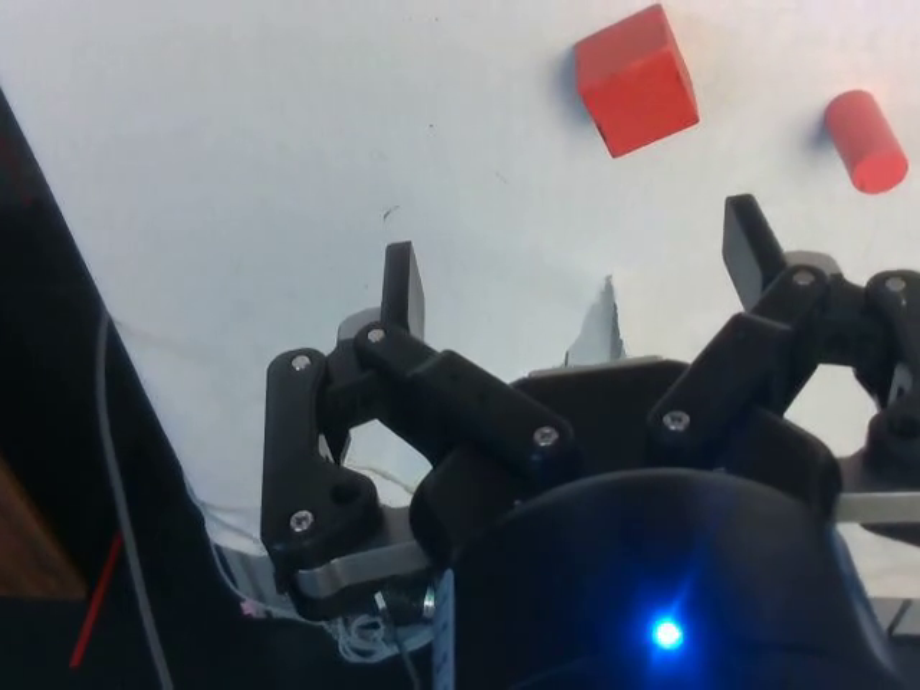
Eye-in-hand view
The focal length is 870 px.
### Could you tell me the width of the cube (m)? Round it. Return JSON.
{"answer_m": 0.05}

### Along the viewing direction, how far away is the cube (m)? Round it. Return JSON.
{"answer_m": 0.45}

